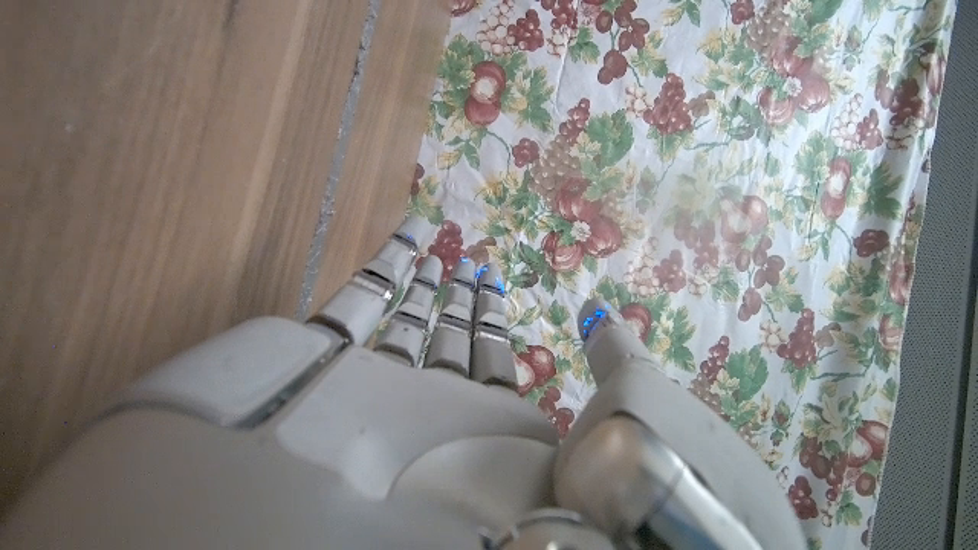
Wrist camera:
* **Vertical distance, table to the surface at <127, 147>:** 0.0 cm
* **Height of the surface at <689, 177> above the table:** 42.5 cm
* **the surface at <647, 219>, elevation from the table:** 37.1 cm
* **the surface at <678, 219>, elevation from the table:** 42.1 cm
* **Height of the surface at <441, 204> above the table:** 4.7 cm
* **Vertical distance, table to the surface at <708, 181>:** 45.8 cm
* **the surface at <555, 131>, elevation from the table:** 19.7 cm
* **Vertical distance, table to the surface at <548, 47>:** 15.8 cm
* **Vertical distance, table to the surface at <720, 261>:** 50.5 cm
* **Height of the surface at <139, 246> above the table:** 0.0 cm
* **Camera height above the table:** 11.2 cm
